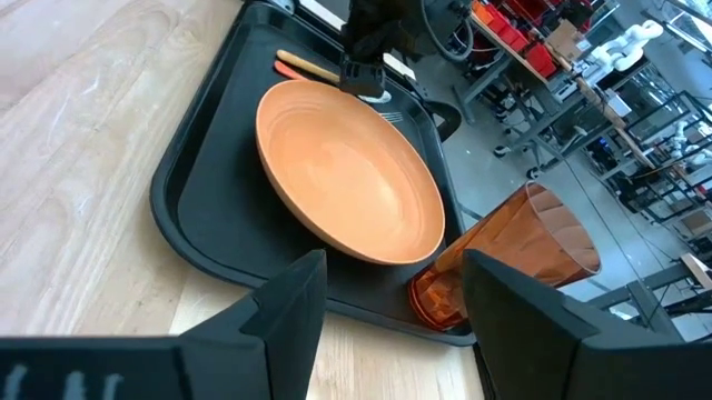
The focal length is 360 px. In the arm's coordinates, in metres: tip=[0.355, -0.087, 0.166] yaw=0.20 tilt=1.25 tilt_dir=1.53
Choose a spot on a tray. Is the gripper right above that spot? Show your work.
Tray: pixel (226, 222)
Going straight down, the gripper lands: below the image
Offset right in the image ~ -0.024 m
Offset up in the image ~ 0.129 m
Image right, in the arm's axes = (cos(yaw), sin(yaw)) = (cos(0.20), sin(0.20)) = (0.980, 0.199)
Image up, in the arm's axes = (-sin(yaw), cos(yaw)) = (-0.199, 0.980)
Move = offset right * image right + offset up * image up = -0.024 * (0.980, 0.199) + 0.129 * (-0.199, 0.980) = (-0.049, 0.122) m
Target = tip + move = (0.355, -0.087) + (-0.049, 0.122) = (0.306, 0.035) m
Length of the move = sqrt((-0.049)**2 + 0.122**2) = 0.131 m
Lined up (within 0.02 m)? 0.131 >= 0.02, so no
